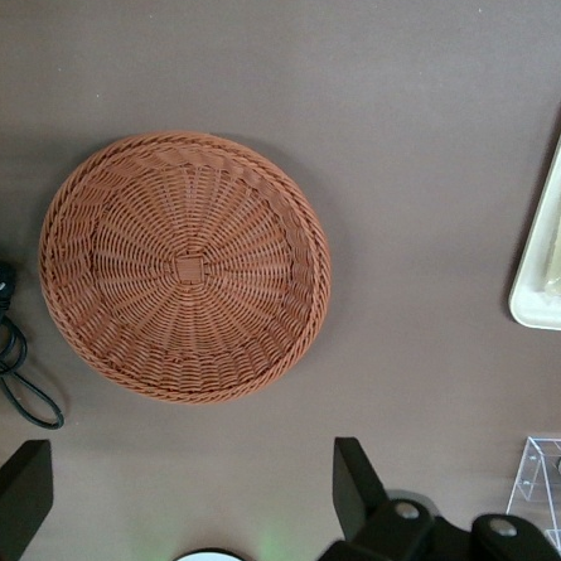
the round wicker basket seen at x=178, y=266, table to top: 2 inches
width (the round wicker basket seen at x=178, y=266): 11 inches
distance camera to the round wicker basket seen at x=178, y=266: 21 inches
